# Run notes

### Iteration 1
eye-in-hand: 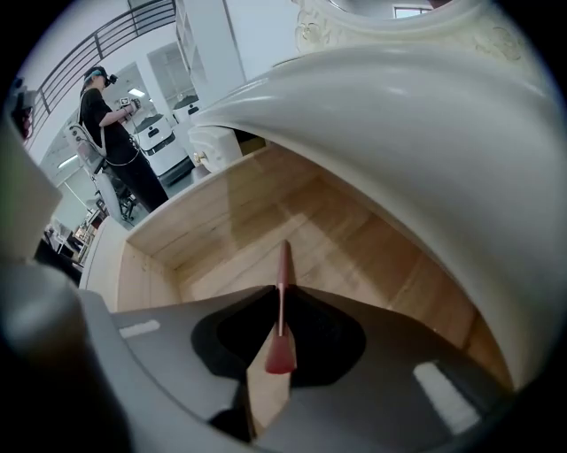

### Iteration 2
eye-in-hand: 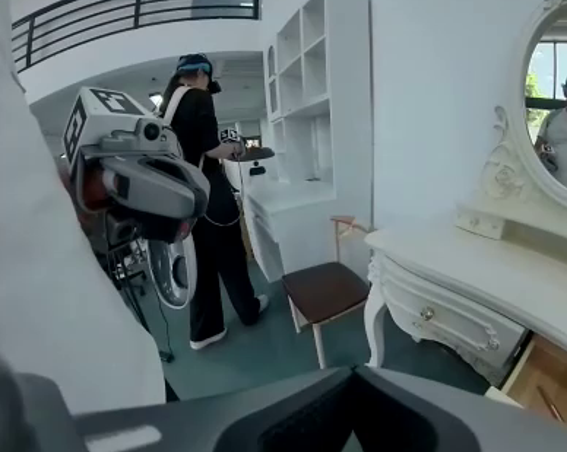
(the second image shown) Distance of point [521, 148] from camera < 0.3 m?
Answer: No
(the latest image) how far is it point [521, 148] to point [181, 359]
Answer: 1.921 m
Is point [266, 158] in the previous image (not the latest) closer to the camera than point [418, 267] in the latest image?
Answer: Yes
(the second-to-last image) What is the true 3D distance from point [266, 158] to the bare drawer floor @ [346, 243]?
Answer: 0.127 m
